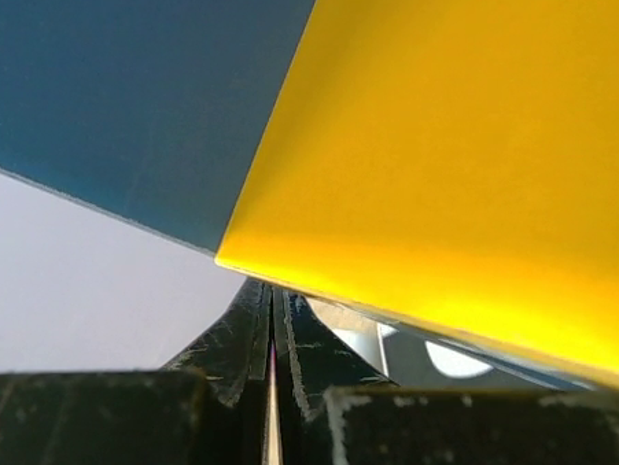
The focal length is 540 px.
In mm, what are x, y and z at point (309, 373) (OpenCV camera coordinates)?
(0, 20, 79)

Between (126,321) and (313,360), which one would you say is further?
(126,321)

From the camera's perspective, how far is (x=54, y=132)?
100mm

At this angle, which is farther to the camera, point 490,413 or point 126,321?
point 126,321

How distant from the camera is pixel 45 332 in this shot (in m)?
0.660

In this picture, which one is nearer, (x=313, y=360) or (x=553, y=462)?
(x=553, y=462)

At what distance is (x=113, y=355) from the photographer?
0.695 m

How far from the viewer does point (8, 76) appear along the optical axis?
9.7cm

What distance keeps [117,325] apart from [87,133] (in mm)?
646

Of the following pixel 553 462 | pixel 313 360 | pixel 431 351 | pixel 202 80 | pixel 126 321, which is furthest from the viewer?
pixel 126 321

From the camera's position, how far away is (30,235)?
0.652 metres

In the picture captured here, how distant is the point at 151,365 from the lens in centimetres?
71.5

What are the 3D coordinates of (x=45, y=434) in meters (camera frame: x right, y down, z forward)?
(-0.015, 0.012, 0.031)

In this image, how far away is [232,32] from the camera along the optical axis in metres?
0.111

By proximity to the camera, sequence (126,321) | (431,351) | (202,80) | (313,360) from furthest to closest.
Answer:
(126,321) > (431,351) > (202,80) > (313,360)

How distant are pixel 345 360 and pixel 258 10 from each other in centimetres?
7.4

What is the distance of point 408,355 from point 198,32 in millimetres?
331

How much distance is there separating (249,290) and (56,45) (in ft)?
0.215

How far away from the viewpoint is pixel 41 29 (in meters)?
0.099

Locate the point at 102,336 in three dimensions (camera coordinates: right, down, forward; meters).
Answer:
(-0.269, 0.135, 0.689)

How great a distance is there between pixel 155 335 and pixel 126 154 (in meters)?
0.655

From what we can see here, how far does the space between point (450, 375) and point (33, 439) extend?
0.361m

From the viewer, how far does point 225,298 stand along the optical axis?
0.758 metres
